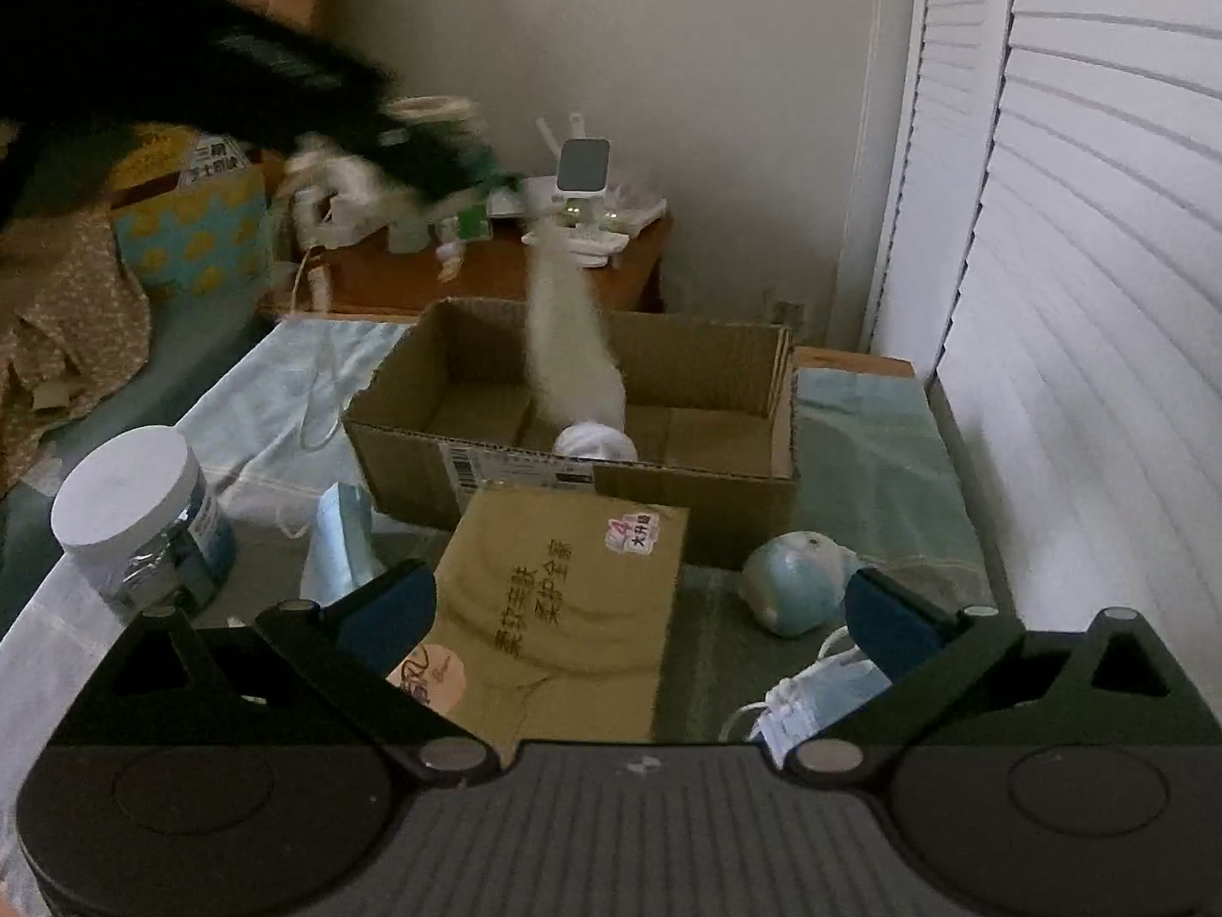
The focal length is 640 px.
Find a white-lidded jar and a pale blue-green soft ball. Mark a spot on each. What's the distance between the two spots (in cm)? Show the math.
White-lidded jar: at (139, 512), depth ≈ 23.2 cm
Pale blue-green soft ball: at (790, 585), depth ≈ 25.9 cm
Difference across the image ≈ 30.7 cm
Depth difference = 25.9 - 23.2 = 2.7 cm
Straight-line distance = √(difference across the image² + depth difference²) = √(30.7² + 2.7²) = 30.8 cm
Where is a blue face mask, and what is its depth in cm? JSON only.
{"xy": [807, 700], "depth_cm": 18.6}
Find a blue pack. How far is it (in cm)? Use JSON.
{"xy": [341, 546], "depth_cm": 26.7}
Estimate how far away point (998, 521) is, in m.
0.34
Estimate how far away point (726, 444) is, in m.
0.38
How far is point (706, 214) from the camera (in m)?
0.96
